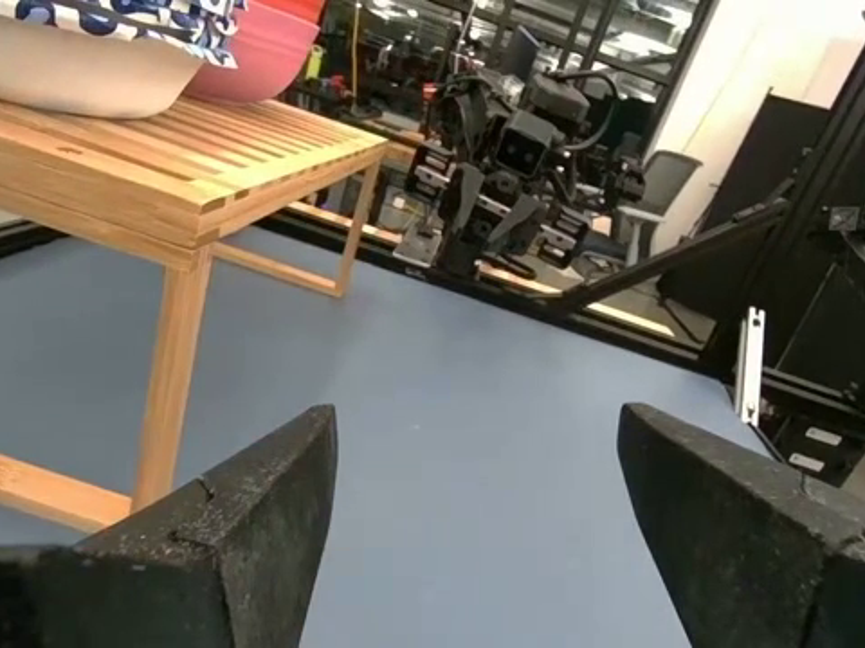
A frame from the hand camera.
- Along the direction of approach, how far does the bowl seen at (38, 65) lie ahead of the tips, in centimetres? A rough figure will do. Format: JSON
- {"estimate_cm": 15}
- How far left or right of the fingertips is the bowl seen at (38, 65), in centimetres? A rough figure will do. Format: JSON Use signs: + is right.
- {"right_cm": -16}
